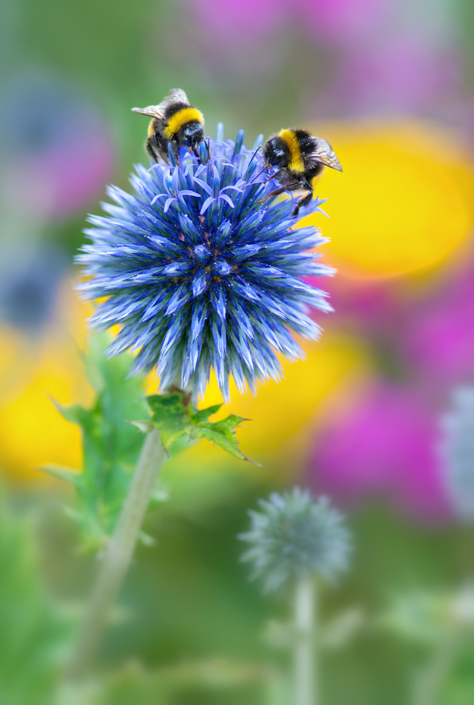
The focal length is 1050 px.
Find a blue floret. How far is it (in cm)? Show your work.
Pixel: (204, 271)
Edges: (139, 165), (274, 378)
Size in pixels = sqrt((274 - 139)^2 + (378 - 165)^2) = 252 px
True size ≈ 4.2 cm
Distance from the camera = focal length * true size / size in pixels = 1050 * 4.2 / 252 = 17.5 cm
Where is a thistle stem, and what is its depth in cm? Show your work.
Pixel: (117, 553)
Edges: (76, 678), (158, 433)
Size in pixels = sqrt((158 - 76)^2 + (678 - 433)^2) = 258 px
True size ≈ 4.4 cm
Distance from the camera = focal length * true size / size in pixels = 1050 * 4.4 / 258 = 17.9 cm
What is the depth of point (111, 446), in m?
0.185
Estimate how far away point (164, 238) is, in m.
0.172
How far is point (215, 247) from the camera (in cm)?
17.3
